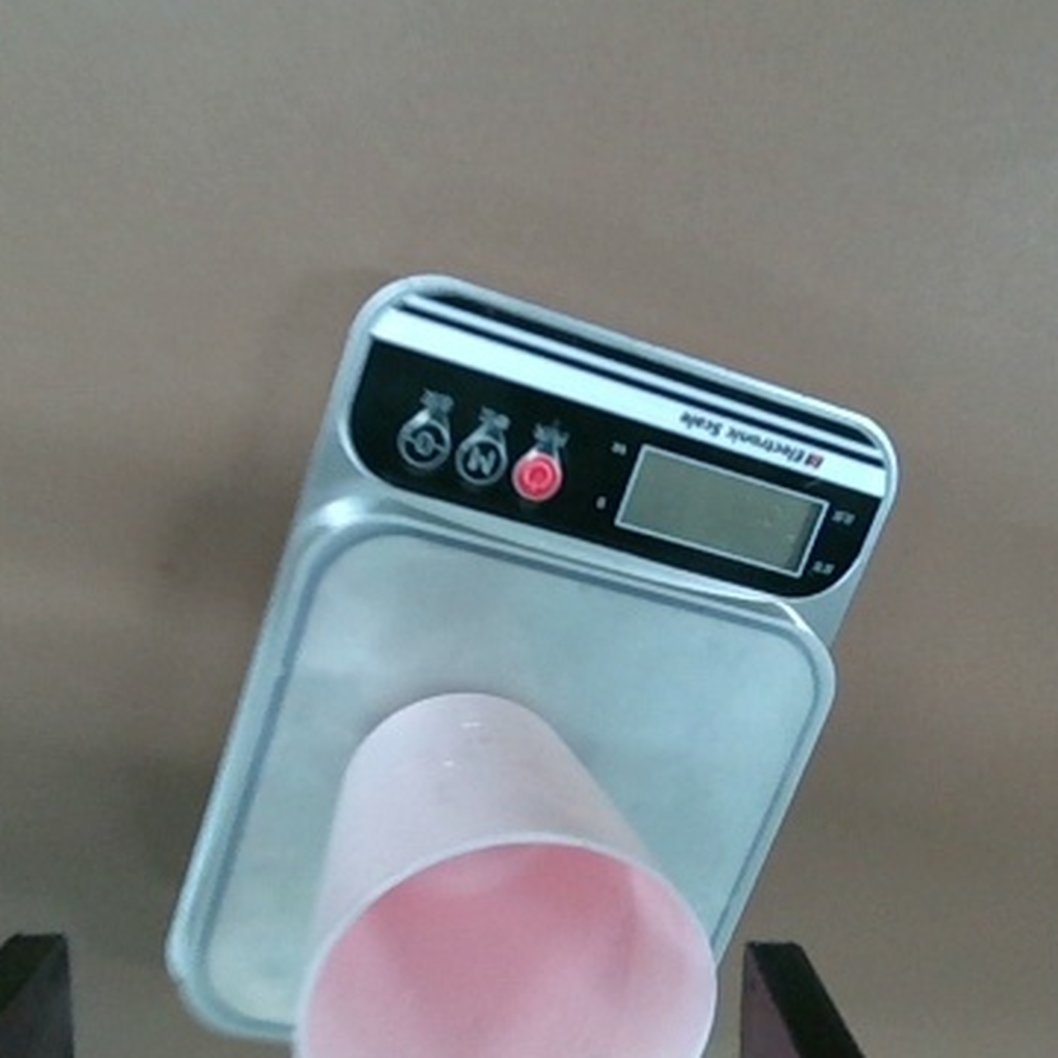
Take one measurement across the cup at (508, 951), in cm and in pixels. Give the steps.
Real size ≈ 7.3 cm
Endpoints: (317, 918), (716, 988)
Size in pixels = √((716 - 317)² + (988 - 918)²) = 405 px
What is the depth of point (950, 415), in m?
0.317
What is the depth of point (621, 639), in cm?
28.6
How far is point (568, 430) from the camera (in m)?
0.281
